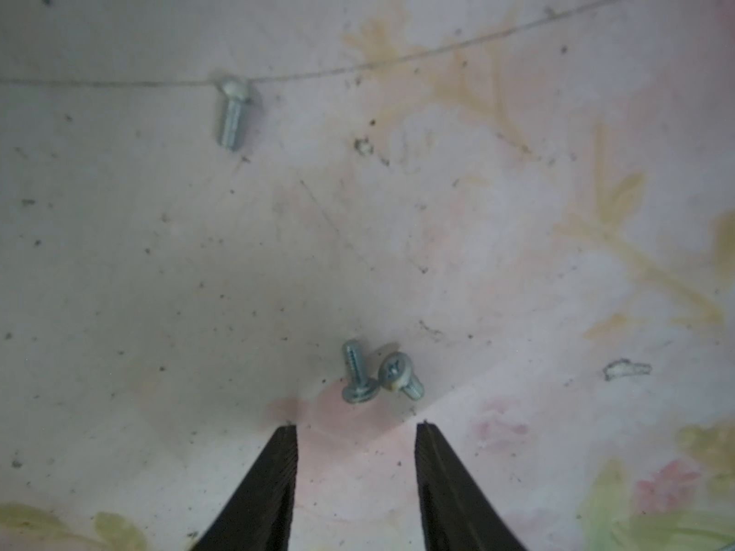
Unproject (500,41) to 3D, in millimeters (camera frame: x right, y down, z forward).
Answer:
(30, -50, 71)

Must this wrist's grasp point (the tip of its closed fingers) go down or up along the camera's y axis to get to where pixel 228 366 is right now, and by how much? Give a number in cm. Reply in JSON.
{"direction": "up", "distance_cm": 2.3}

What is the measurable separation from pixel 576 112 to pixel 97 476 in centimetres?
17.4

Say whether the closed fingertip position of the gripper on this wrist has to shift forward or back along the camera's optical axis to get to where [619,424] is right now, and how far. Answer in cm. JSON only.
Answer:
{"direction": "forward", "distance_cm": 2.4}

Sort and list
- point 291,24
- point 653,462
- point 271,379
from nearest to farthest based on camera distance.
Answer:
point 291,24, point 271,379, point 653,462

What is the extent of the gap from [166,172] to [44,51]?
0.030 meters

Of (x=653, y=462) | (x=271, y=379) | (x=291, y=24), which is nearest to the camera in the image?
(x=291, y=24)

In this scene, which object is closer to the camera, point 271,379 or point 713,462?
point 271,379

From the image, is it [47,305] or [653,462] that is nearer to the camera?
[47,305]

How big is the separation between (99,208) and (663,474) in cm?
21.6

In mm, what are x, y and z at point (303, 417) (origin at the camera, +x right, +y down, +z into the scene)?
(-21, 43, 101)

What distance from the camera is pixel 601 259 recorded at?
0.308ft

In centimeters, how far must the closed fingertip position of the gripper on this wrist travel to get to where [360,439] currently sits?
1.2

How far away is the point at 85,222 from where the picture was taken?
7.3cm

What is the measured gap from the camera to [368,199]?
7.9cm

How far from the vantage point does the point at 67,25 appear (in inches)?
2.34

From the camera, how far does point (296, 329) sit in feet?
0.294

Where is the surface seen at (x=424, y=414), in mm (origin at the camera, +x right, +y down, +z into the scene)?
(19, 44, 107)

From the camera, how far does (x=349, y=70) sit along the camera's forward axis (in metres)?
0.069

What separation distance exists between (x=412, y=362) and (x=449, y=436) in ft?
0.114

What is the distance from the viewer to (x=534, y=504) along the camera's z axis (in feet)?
0.429

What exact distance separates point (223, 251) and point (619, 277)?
11.5 cm

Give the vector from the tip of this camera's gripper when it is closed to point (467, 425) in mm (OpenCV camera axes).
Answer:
(38, 1, 15)

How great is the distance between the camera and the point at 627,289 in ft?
0.324

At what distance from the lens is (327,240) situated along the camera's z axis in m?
0.082

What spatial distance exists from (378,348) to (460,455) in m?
0.055

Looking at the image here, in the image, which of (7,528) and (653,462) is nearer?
(7,528)
